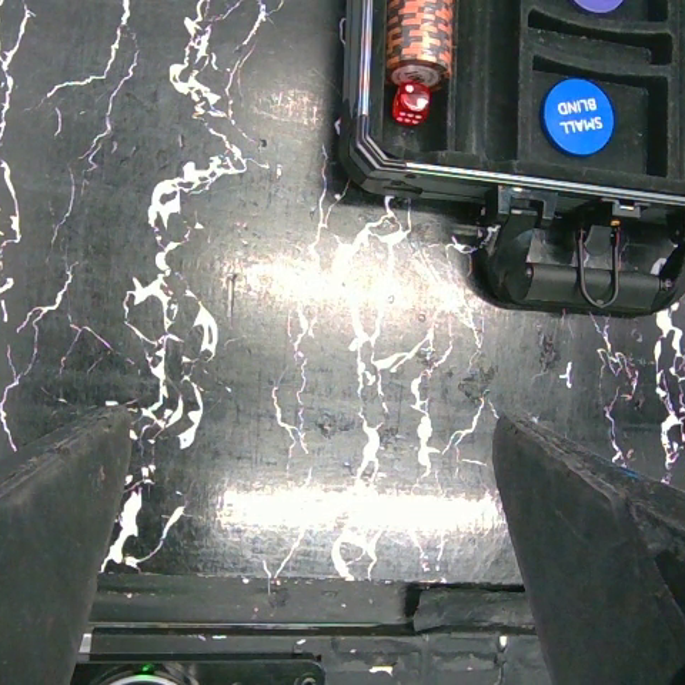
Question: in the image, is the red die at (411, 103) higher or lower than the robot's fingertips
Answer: Higher

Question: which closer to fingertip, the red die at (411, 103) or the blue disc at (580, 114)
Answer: The red die

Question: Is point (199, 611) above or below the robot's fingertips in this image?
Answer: Below

